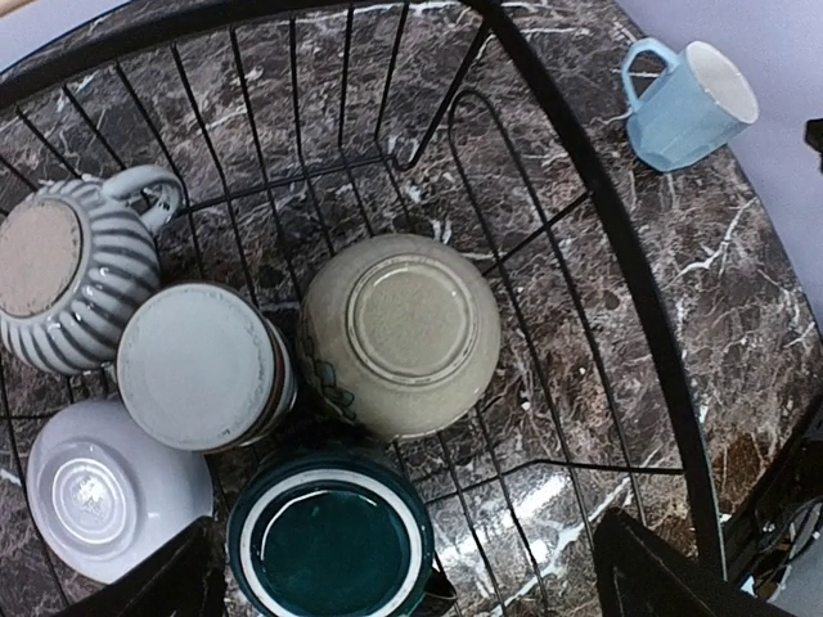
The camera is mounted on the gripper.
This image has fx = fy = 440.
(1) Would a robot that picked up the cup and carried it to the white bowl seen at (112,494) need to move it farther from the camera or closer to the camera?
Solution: closer
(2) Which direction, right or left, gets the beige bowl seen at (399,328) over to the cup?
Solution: right
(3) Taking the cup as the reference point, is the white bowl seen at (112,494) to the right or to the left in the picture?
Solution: left
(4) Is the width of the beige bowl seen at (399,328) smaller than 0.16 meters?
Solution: yes
